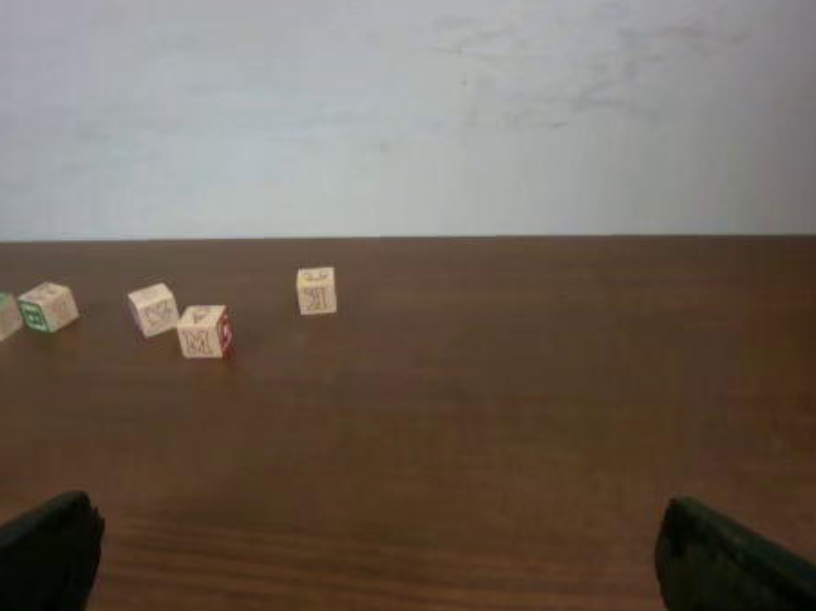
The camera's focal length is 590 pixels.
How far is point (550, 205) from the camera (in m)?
0.595
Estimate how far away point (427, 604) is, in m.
0.263
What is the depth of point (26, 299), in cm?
48.4
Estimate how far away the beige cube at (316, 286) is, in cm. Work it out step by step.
True span: about 3.8 cm
Opposite edges: (316, 268), (316, 313)
Span in pixels = 313 - 268 = 45 px
Distance = focal length * true span / span in pixels = 590 * 3.8 / 45 = 49.8 cm
